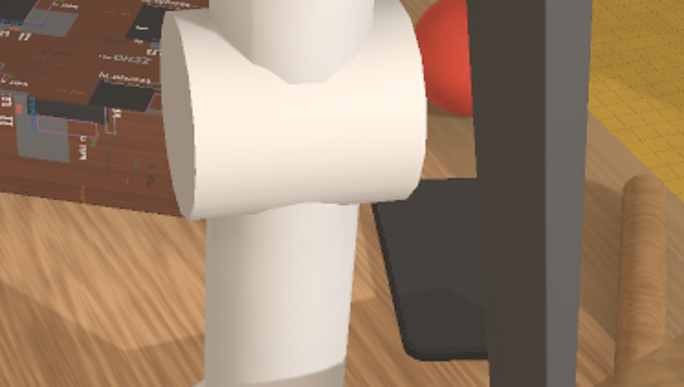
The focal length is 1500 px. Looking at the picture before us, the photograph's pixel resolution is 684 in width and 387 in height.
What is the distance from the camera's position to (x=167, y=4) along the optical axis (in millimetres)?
901

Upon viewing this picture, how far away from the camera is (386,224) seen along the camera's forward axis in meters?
0.825

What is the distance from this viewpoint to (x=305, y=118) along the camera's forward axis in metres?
0.514

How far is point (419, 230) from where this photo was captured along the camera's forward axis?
82.3cm

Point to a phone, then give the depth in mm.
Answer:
(435, 268), 794 mm

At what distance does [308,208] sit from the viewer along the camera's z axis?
0.543 metres

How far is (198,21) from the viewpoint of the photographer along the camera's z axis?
0.523m

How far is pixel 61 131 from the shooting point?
811 millimetres

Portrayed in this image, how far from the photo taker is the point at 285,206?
0.541m
